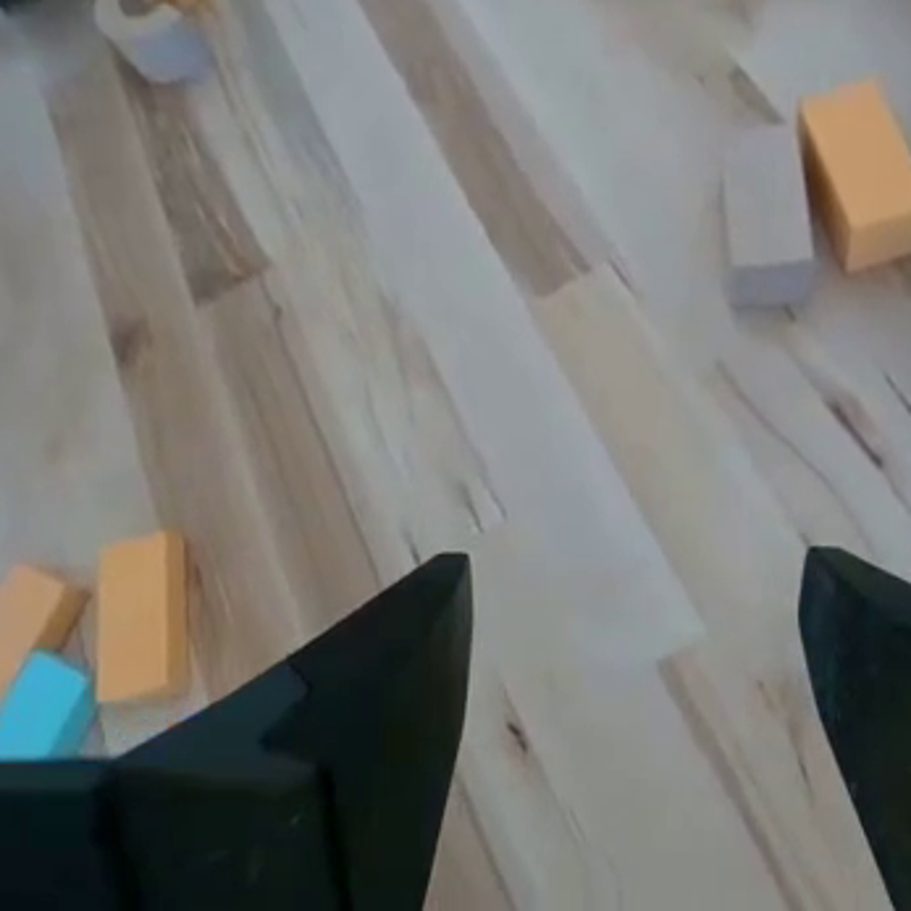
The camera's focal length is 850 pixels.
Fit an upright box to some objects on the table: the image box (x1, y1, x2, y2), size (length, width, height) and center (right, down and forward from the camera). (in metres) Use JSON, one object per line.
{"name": "gray block", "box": [725, 126, 822, 307], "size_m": [0.062, 0.030, 0.030], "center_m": [0.117, -0.087, 0.308]}

